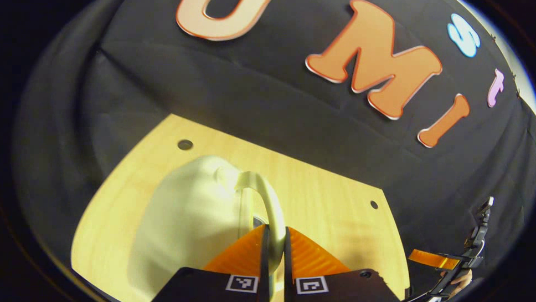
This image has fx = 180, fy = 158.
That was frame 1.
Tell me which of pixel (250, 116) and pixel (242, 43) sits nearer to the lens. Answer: pixel (242, 43)
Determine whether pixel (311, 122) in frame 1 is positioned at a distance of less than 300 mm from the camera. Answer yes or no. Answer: No.
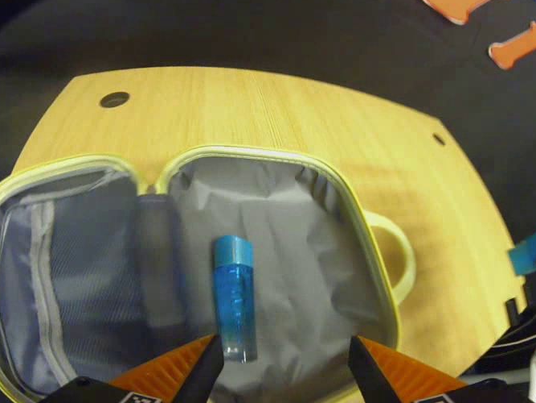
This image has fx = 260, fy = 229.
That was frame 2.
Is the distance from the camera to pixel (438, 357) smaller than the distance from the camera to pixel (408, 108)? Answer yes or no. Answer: Yes.
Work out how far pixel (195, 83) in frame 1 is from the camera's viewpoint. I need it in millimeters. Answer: 534
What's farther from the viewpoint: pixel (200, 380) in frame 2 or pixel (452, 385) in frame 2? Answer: pixel (200, 380) in frame 2
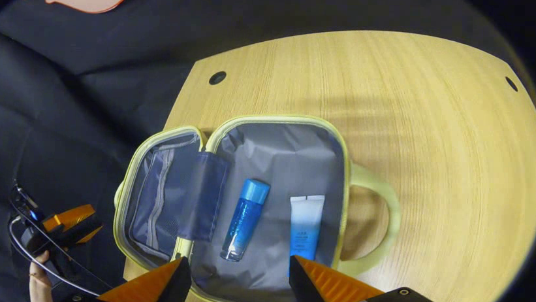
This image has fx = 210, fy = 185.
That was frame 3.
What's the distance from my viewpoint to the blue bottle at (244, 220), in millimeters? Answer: 292
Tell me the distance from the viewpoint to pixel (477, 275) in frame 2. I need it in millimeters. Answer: 329
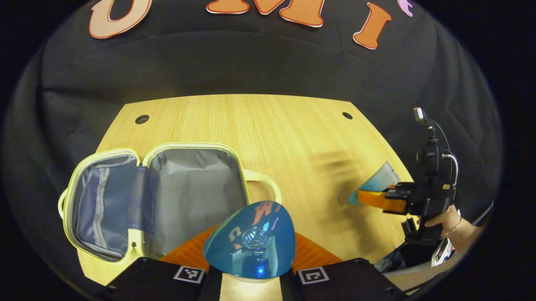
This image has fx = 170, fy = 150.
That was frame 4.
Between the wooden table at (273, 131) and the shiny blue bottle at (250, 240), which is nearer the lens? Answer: shiny blue bottle
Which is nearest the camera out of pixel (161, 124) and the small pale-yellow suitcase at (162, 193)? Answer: small pale-yellow suitcase at (162, 193)
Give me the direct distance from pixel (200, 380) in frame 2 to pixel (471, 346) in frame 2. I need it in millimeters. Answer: 409
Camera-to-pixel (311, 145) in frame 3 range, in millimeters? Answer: 322
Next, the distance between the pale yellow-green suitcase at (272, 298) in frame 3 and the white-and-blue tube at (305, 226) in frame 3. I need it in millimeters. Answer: 123
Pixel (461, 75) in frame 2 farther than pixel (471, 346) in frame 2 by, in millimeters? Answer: 164
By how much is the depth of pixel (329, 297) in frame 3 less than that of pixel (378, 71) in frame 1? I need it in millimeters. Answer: 295
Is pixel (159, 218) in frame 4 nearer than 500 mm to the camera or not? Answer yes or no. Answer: Yes.
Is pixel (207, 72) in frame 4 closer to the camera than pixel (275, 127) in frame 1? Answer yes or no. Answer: Yes.
